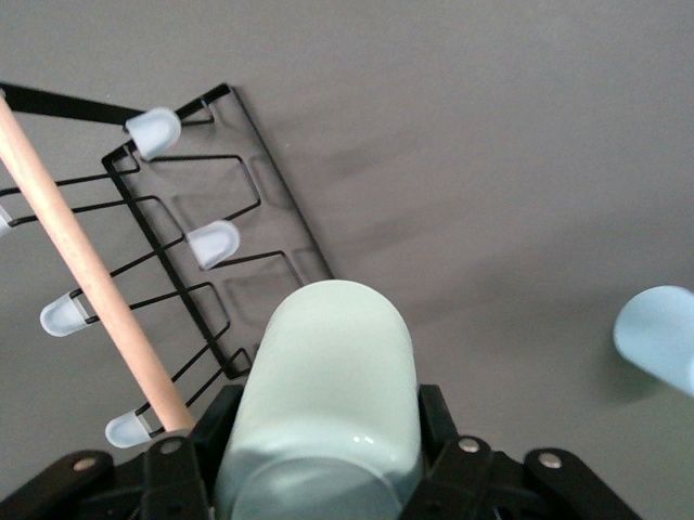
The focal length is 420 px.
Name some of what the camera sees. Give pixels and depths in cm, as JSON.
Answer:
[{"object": "smooth pale green cup", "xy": [325, 406], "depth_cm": 11.5}]

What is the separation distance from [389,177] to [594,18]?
195 millimetres

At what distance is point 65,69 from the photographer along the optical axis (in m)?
0.349

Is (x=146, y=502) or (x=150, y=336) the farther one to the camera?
(x=150, y=336)

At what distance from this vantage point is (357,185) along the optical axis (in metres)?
0.356

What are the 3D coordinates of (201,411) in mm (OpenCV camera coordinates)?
(-145, 146, 408)

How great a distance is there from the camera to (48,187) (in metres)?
0.187

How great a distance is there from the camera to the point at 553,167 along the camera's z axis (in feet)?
1.124

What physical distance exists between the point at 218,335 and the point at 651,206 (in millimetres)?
390

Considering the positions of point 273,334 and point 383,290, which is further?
point 383,290

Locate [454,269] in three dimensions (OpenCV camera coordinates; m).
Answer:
(0.092, 0.007, 0.366)

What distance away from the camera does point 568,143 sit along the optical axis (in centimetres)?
33.8

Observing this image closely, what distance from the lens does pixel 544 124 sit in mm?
336

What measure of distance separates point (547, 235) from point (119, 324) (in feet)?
1.058

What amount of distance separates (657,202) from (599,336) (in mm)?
124

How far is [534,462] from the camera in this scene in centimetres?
10.4

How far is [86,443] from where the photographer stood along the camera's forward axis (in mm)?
427

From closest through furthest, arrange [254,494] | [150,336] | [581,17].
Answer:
[254,494], [581,17], [150,336]
